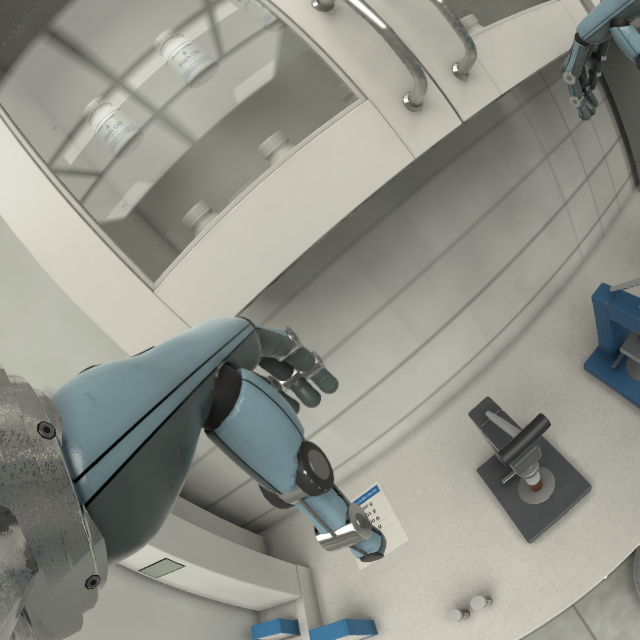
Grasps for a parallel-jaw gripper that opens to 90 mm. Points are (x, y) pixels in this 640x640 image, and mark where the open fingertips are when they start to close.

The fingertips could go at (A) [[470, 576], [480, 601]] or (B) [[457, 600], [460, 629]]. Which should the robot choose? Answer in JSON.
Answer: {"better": "B", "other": "misses"}

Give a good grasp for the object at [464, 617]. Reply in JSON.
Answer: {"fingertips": [[458, 626], [459, 603]]}

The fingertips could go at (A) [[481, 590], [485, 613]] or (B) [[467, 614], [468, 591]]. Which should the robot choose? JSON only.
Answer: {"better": "A", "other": "slips"}

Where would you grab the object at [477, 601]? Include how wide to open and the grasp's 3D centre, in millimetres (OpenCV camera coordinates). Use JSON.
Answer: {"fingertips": [[480, 613], [483, 590]], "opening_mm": 49, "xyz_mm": [295, 513, 359]}

